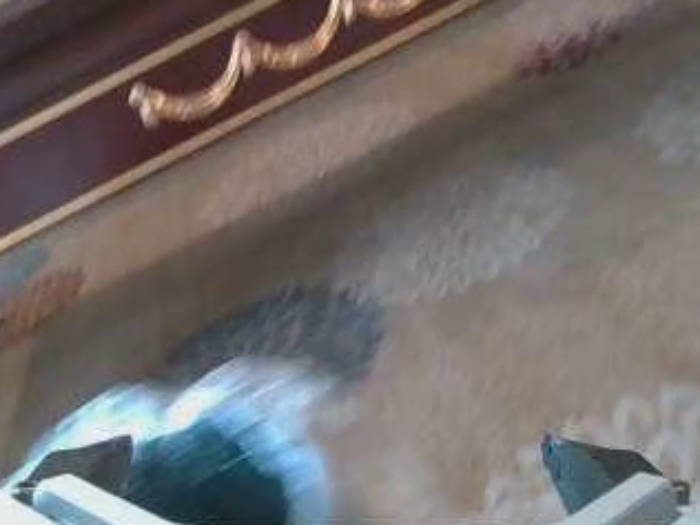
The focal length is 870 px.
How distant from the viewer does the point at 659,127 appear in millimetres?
1174

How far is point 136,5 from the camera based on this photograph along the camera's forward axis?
2.578 feet

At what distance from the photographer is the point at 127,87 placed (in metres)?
0.81

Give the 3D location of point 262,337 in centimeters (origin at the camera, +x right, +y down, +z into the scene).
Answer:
(-11.6, 9.8, 113.4)

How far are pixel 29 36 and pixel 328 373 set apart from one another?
0.48 meters

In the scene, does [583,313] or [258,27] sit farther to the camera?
[583,313]

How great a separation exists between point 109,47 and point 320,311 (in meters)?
0.46

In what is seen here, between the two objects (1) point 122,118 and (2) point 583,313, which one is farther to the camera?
(2) point 583,313

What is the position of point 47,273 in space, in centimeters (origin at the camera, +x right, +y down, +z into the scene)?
(-62.0, 2.2, 174.3)

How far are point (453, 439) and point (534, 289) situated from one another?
231 millimetres

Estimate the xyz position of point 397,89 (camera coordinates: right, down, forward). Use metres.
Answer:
(0.095, -0.356, 1.792)

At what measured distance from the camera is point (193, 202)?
1723 millimetres

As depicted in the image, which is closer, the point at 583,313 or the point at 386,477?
the point at 386,477

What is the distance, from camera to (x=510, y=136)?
134.8 cm

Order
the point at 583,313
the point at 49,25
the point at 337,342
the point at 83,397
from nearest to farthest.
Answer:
the point at 49,25 < the point at 583,313 < the point at 337,342 < the point at 83,397

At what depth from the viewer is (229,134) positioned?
33.98 inches

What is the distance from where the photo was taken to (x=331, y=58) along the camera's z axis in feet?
2.81

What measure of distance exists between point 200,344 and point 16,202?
1.374 ft

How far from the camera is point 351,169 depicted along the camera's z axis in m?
1.52

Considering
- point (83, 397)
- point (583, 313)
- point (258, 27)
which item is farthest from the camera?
point (83, 397)

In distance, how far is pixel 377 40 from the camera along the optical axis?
0.86m

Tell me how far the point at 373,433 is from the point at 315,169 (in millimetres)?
806
